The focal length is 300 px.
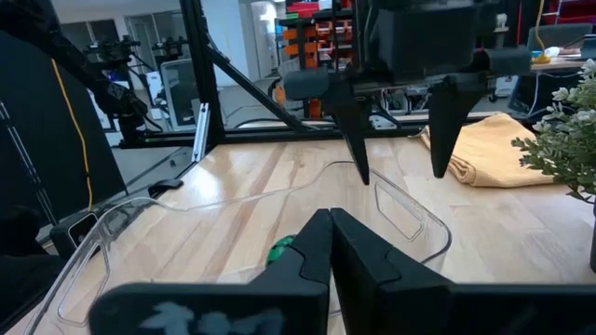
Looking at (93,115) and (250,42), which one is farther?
(250,42)

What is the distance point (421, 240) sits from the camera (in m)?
0.349

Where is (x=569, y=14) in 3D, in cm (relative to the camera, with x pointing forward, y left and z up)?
(293.6, -264.3, 150.5)

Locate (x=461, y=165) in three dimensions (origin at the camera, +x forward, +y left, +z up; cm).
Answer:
(46.8, -25.2, 0.4)

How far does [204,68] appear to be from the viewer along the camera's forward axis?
67.5 cm

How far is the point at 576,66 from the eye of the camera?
1706 mm

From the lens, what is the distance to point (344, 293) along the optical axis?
0.084 m

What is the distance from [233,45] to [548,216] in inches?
172.07

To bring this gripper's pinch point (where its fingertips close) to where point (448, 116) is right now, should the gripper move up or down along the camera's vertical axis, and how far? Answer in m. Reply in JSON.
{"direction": "up", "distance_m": 0.059}

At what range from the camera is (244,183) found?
0.535m

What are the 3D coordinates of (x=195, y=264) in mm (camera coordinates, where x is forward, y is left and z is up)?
(348, 121, -112)

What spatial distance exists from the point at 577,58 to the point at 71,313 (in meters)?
2.514

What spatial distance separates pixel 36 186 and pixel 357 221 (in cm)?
236.4

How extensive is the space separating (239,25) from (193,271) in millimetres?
4327

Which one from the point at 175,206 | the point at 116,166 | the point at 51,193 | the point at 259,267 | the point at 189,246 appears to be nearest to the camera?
the point at 259,267

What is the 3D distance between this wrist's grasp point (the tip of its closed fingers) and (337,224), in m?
0.020

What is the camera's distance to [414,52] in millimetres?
170

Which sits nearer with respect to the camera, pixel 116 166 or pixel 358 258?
pixel 358 258

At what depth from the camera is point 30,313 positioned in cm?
30.3

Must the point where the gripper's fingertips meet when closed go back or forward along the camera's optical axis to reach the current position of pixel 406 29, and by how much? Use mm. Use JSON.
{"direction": "forward", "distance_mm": 54}

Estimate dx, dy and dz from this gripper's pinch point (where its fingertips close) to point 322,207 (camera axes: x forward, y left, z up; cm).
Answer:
(32.8, -2.3, -3.8)

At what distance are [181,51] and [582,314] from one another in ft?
12.966

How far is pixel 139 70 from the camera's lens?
3436mm

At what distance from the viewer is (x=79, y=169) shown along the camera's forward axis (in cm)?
205.0

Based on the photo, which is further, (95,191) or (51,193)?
(95,191)

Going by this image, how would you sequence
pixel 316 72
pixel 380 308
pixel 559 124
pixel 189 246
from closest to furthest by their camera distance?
pixel 380 308 < pixel 316 72 < pixel 559 124 < pixel 189 246

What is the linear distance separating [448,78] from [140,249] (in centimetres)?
39.4
